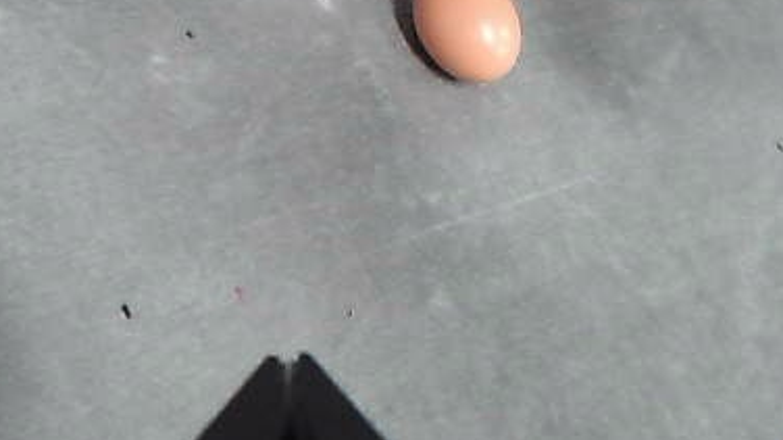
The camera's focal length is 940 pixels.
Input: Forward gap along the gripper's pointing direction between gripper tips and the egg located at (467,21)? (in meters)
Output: 0.313
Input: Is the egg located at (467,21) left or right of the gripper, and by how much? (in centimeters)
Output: right by 7.8
